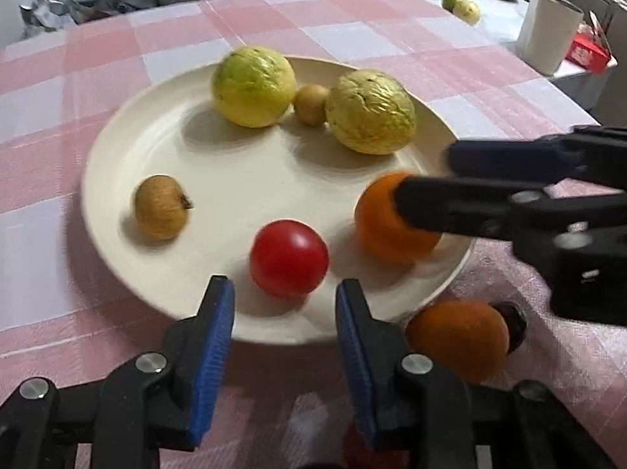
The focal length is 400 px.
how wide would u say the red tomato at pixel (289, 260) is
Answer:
approx. 2.9 cm
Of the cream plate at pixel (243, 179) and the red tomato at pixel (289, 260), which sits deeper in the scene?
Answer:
the cream plate
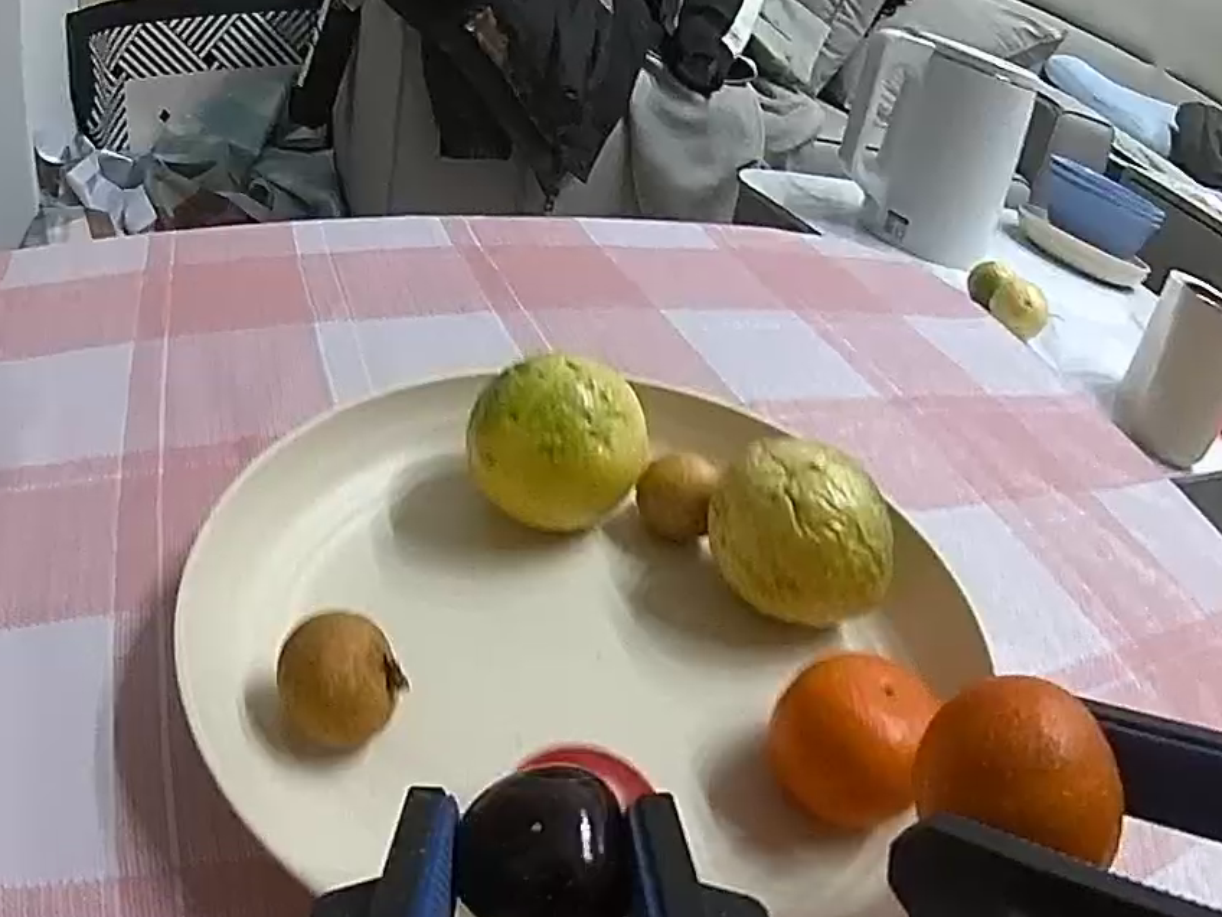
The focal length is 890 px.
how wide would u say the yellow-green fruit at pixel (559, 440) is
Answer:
approx. 4.8 cm
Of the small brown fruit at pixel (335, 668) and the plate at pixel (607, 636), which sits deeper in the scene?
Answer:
the plate
